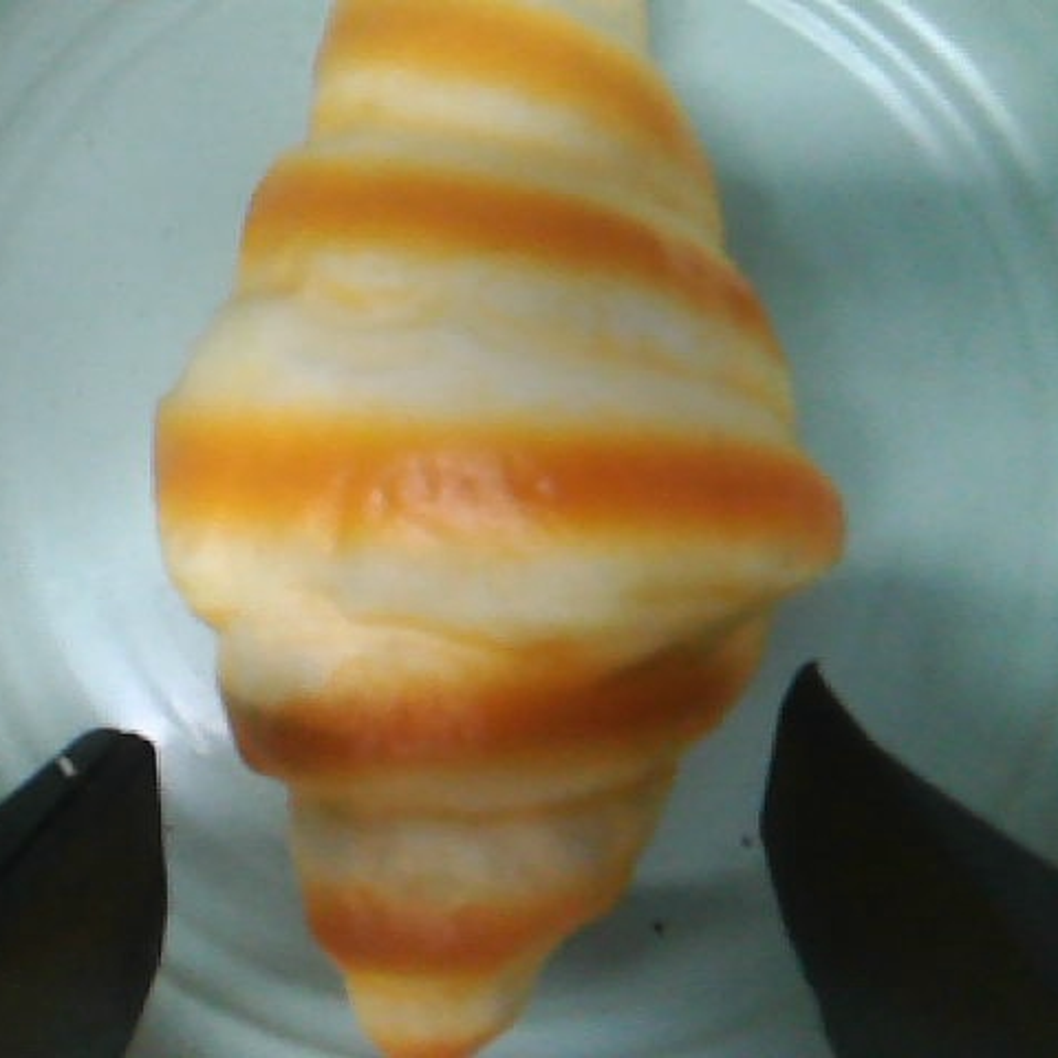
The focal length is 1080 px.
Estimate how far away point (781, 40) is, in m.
0.157
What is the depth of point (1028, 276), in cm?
15.1
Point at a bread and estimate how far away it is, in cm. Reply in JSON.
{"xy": [494, 505], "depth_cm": 10.1}
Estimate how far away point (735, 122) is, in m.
0.159
